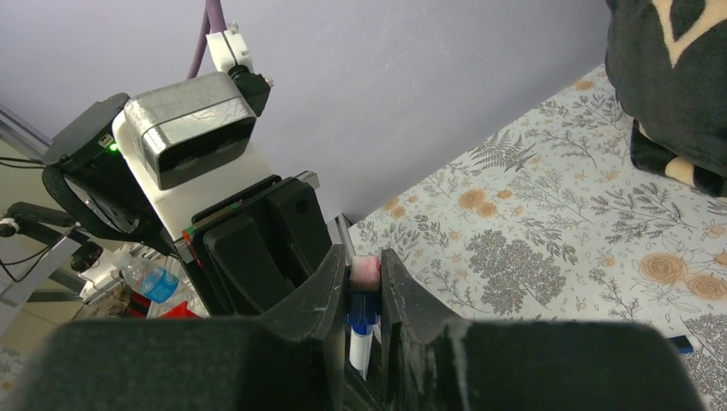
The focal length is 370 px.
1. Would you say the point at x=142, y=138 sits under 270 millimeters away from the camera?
yes
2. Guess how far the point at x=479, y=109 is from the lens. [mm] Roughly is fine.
726
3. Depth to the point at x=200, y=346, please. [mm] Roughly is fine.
32
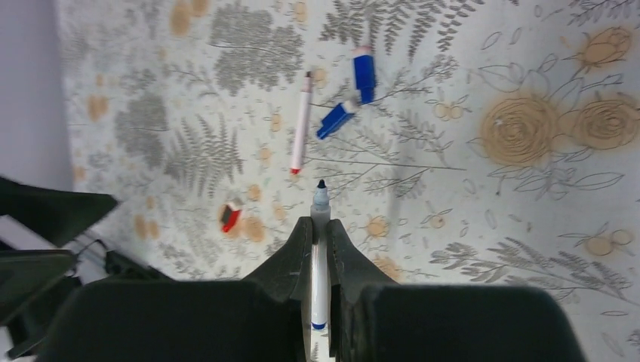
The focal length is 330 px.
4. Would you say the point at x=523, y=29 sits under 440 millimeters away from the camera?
yes
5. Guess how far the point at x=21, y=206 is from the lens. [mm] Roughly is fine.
279
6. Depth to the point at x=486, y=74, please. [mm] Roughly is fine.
200
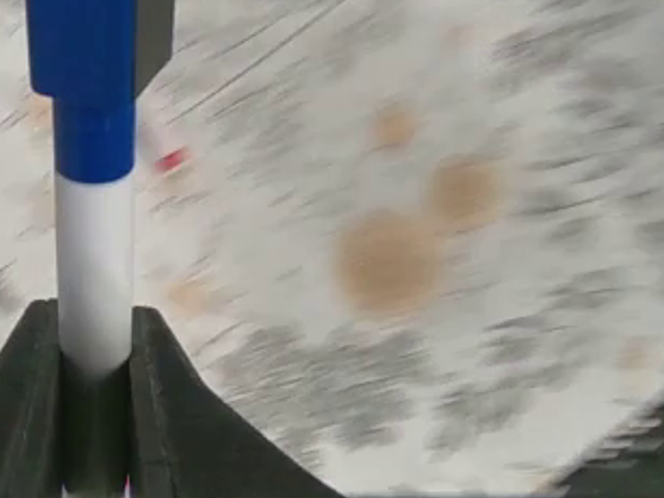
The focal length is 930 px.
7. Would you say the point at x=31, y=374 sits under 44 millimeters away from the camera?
no
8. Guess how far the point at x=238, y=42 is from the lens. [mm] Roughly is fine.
349
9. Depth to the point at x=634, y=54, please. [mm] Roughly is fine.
412
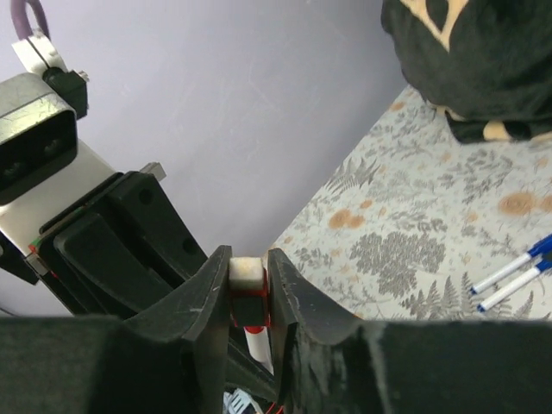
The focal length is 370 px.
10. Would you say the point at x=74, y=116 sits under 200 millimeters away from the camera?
yes
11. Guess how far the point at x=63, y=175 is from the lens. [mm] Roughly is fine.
171
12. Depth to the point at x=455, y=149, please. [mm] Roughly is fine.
612
